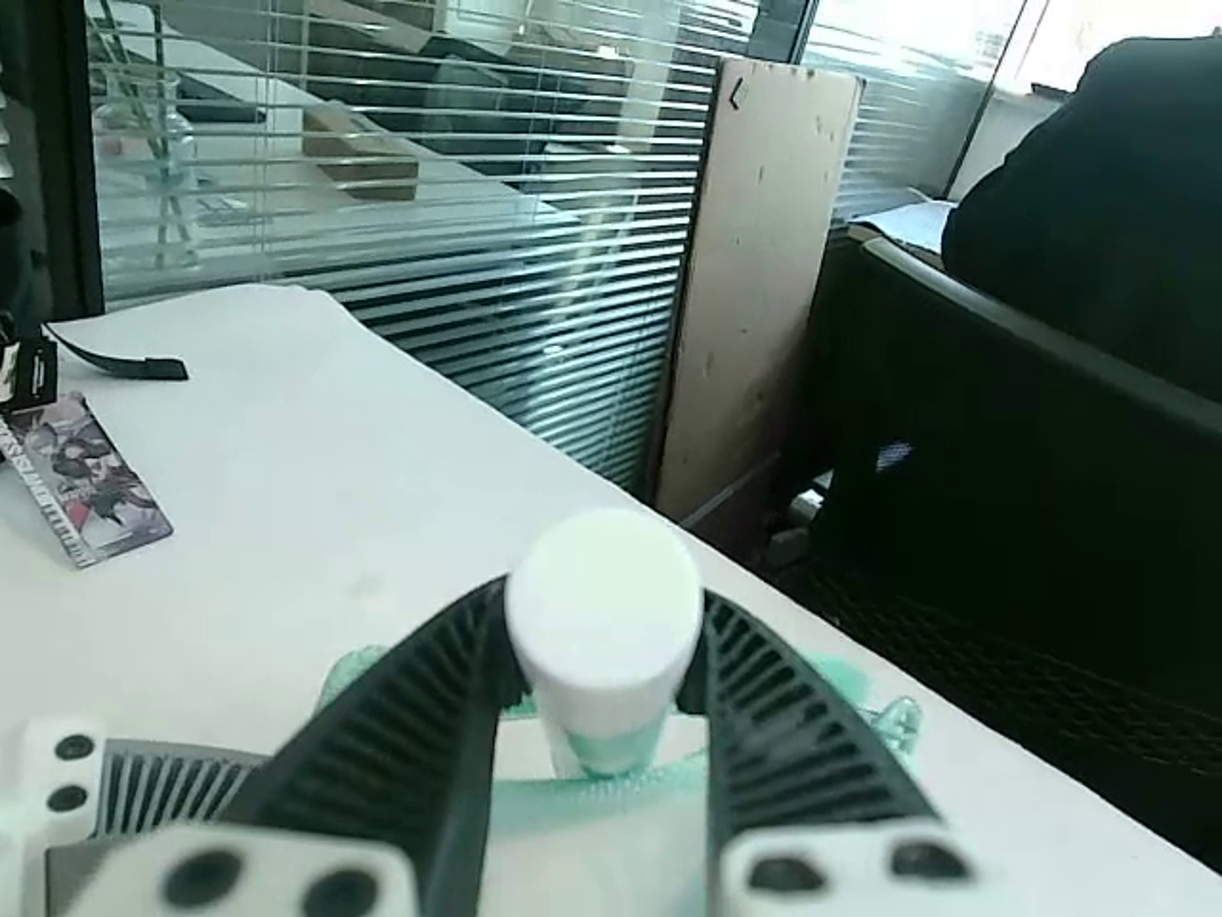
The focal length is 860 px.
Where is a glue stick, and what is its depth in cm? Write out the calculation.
Pixel: (602, 612)
Endpoints: (524, 671), (702, 610)
Size in pixels = sqrt((702 - 524)^2 + (671 - 610)^2) = 188 px
Physical size: about 2.6 cm
Depth = focal length * physical size / size in pixels = 860 * 2.6 / 188 = 11.9 cm
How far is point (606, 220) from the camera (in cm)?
120.2
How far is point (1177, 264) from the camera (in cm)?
66.9
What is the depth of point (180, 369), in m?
0.608
